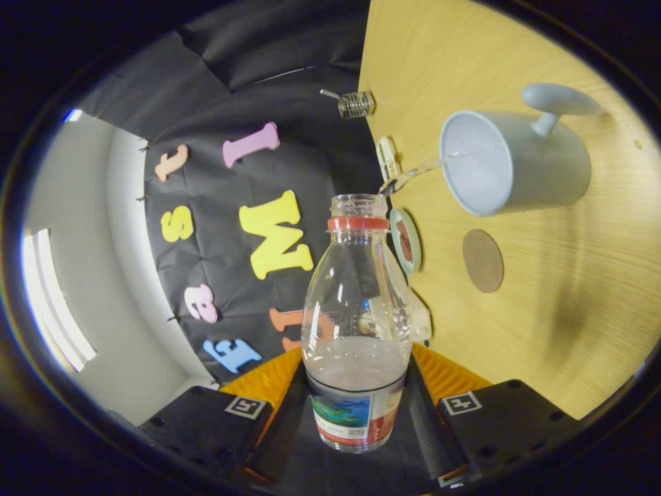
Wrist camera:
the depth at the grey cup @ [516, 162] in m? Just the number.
0.074

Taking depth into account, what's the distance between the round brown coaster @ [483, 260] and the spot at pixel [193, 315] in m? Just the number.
1.387

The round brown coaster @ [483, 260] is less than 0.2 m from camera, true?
No

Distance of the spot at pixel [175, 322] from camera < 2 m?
Yes

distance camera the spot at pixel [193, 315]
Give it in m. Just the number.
1.096

